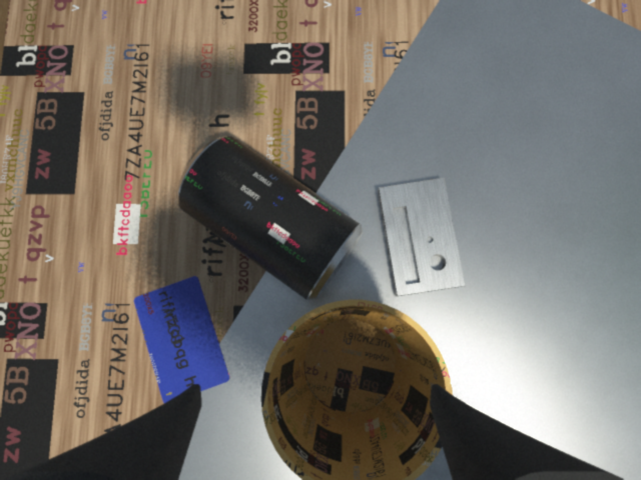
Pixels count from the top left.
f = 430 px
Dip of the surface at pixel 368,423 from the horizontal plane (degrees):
83
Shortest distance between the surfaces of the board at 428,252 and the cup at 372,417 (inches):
1
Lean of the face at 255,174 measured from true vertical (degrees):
60
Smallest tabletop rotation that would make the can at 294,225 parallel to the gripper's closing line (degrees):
35
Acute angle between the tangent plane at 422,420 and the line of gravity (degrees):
5
